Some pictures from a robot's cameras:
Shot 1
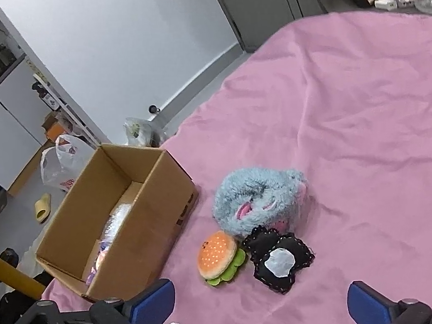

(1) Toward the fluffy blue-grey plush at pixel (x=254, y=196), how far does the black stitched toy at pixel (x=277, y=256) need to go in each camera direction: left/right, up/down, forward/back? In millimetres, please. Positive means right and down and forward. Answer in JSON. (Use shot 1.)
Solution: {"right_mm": -22, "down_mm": -57, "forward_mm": 22}
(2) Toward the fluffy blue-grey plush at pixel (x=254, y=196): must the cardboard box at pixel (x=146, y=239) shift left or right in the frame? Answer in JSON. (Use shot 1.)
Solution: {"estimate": "right"}
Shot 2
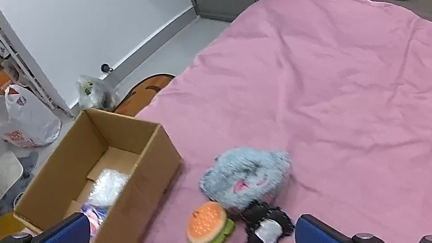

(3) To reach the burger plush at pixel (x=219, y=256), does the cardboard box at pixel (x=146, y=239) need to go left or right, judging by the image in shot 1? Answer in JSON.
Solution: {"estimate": "right"}
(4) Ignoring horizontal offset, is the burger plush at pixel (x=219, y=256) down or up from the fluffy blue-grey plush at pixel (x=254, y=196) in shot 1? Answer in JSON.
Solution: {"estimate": "down"}
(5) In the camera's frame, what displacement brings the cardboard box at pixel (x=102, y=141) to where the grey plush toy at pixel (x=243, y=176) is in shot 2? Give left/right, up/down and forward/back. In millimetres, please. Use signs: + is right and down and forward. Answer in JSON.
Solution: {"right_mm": 205, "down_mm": 38, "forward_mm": -167}
